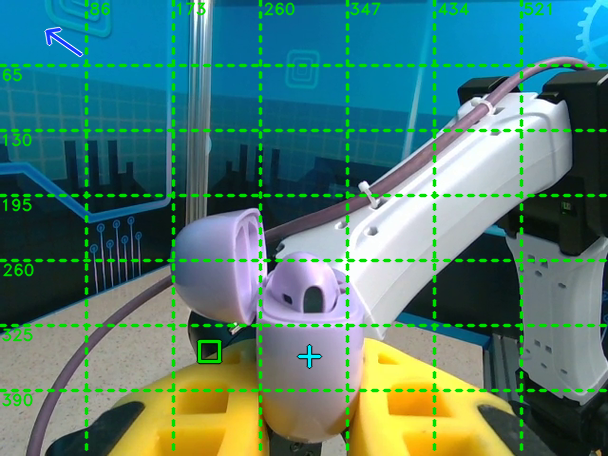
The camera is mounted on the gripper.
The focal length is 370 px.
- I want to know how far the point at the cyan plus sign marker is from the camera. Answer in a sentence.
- Seen from the camera, the point at the cyan plus sign marker lies at a depth of 6.0 centimeters.
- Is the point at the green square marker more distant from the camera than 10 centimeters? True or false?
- true
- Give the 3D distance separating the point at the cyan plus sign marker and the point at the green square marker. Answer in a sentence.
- From the point at the cyan plus sign marker to the point at the green square marker it is 13.1 centimeters.
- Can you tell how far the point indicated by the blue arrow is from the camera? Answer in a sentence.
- From the lens, the point indicated by the blue arrow is about 57.8 centimeters away.
